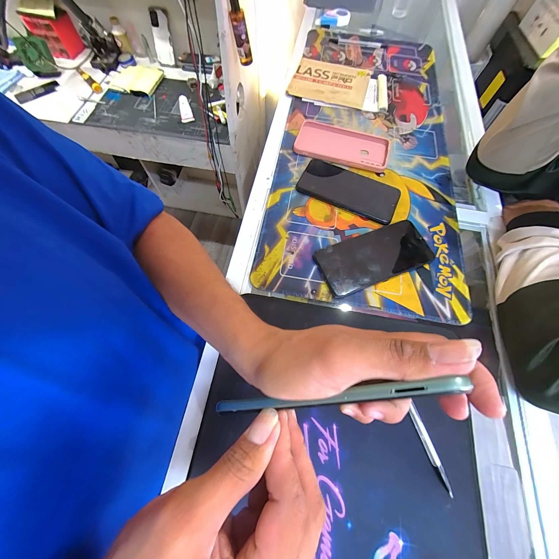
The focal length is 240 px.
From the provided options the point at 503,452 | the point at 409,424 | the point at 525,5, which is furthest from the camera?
the point at 503,452

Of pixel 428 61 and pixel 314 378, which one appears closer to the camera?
pixel 314 378

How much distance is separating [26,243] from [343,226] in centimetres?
33.9

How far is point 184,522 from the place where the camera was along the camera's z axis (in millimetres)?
108

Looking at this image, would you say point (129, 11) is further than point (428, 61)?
Yes

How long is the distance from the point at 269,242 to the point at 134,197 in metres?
0.17

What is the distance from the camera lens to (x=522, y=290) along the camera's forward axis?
289 millimetres

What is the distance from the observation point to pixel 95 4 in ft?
2.65

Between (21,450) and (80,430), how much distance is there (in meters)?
0.03

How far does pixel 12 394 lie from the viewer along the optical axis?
127mm

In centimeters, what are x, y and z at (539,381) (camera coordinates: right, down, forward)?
(26.8, 10.5, 24.8)

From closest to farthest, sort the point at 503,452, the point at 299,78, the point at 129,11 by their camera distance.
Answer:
the point at 299,78, the point at 129,11, the point at 503,452

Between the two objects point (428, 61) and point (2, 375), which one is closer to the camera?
point (2, 375)

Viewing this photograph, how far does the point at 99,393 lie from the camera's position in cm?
16.8

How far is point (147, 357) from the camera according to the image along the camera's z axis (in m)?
0.21

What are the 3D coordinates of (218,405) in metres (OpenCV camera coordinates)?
(-0.045, 0.094, 0.180)

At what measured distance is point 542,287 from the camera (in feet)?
0.90

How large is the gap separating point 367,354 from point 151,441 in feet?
0.70

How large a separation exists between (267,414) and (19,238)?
0.18 metres

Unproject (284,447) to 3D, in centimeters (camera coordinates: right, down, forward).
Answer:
(0.3, 10.1, 14.4)

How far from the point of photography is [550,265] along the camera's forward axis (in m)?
0.28

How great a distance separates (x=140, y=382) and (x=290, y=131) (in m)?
0.45

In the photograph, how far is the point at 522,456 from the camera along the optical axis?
0.903ft
